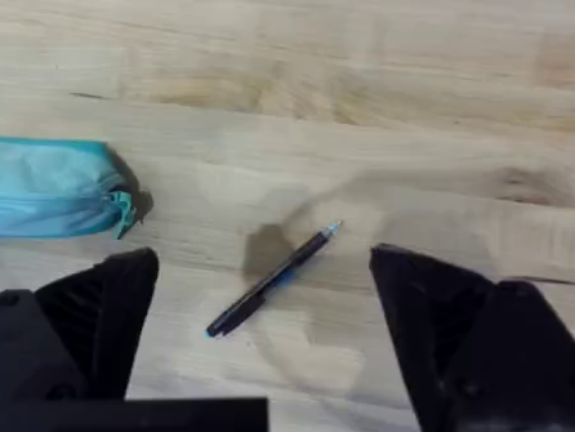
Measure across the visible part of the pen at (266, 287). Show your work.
Real size: about 14.5 cm
Opposite edges: (211, 336), (342, 221)
Size in pixels = sqrt((342 - 211)^2 + (336 - 221)^2) = 174 px
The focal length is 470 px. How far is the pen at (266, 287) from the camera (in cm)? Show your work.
Distance from the camera = focal length * real size / size in pixels = 470 * 14.5 / 174 = 39.2 cm
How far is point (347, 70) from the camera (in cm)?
38.6
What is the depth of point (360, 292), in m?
0.39
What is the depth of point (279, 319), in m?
0.40
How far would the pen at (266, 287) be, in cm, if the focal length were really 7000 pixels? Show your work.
Distance from the camera = focal length * real size / size in pixels = 7000 * 14.5 / 174 = 583.3 cm
